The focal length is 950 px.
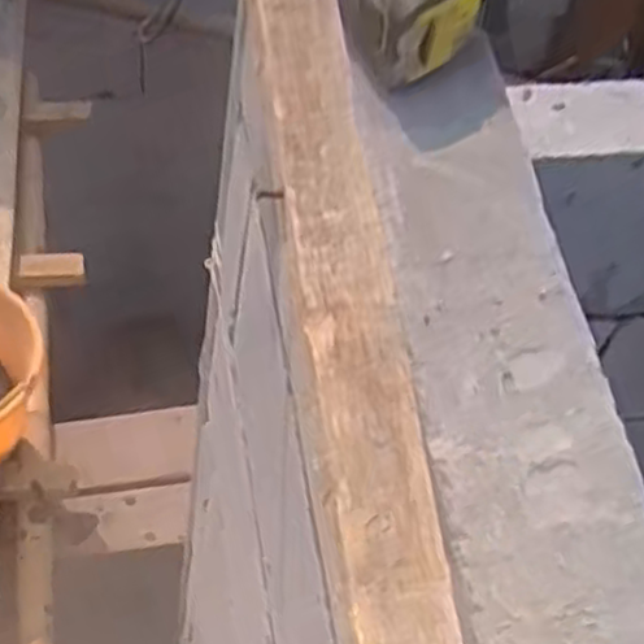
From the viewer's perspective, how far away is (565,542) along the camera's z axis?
0.34 m

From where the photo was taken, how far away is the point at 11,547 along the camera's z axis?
1.51 m

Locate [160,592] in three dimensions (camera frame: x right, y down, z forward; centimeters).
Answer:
(-29.5, 49.8, 169.2)

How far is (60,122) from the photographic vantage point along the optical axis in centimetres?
205.2

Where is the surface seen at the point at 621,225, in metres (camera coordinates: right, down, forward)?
(0.230, -0.070, 0.817)

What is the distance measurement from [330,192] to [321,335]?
0.05 meters

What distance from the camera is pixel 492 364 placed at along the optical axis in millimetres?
377

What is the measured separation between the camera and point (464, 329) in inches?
15.17

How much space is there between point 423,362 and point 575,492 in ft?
0.24

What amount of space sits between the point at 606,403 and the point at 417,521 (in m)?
0.16

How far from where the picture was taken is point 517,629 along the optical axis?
1.034 feet

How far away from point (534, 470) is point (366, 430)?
0.12 m

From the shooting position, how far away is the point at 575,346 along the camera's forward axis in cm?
38.7

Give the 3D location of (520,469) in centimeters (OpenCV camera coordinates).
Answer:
(7.0, 5.4, 35.2)

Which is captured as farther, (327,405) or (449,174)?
(449,174)

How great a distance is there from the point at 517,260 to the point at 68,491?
133.3 centimetres

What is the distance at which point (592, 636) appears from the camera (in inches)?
12.48

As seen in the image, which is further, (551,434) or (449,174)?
(449,174)

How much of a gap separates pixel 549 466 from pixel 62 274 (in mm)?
1535

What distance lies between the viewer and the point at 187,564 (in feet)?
4.72

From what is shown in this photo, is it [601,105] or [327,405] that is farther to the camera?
[601,105]

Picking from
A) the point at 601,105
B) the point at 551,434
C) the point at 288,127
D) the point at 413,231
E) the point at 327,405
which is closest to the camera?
the point at 327,405

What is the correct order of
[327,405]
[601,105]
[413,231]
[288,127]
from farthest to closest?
[601,105] → [413,231] → [288,127] → [327,405]
